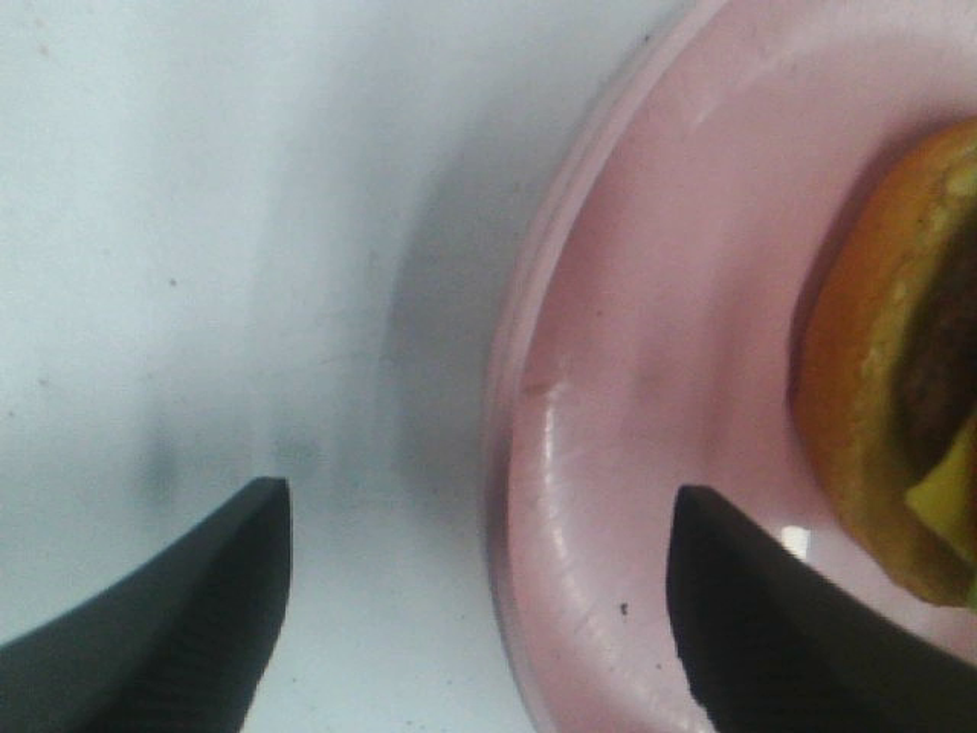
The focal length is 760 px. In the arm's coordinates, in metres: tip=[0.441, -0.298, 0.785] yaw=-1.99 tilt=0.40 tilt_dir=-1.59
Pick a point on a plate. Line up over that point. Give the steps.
Plate: pixel (641, 384)
Where the gripper would land: (442, 481)
Error right in the image ≈ 0.037 m
Error up in the image ≈ 0.018 m
Image right, in the arm's axes = (cos(yaw), sin(yaw)) = (cos(-1.99), sin(-1.99)) = (-0.407, -0.913)
Image up, in the arm's axes = (-sin(yaw), cos(yaw)) = (0.913, -0.407)
Move = error right * image right + error up * image up = 0.037 * (-0.407, -0.913) + 0.018 * (0.913, -0.407) = (0.001, -0.041) m
Goal = tip + move = (0.441, -0.298) + (0.001, -0.041) = (0.442, -0.339) m
Length of the move = sqrt(0.001^2 + (-0.041)^2) = 0.041 m
Lined up to begin with (within 0.02 m)? 0.041 >= 0.02, so no
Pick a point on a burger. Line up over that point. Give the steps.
Burger: pixel (893, 384)
Where the gripper would land: (442, 481)
Error right in the image ≈ 0.072 m
Error up in the image ≈ 0.020 m
Image right, in the arm's axes = (cos(yaw), sin(yaw)) = (cos(-1.99), sin(-1.99)) = (-0.407, -0.913)
Image up, in the arm's axes = (-sin(yaw), cos(yaw)) = (0.913, -0.407)
Move = error right * image right + error up * image up = 0.072 * (-0.407, -0.913) + 0.020 * (0.913, -0.407) = (-0.011, -0.074) m
Goal = tip + move = (0.441, -0.298) + (-0.011, -0.074) = (0.430, -0.372) m
Length of the move = sqrt((-0.011)^2 + (-0.074)^2) = 0.075 m
Lined up to begin with (within 0.02 m)? 0.075 >= 0.02, so no
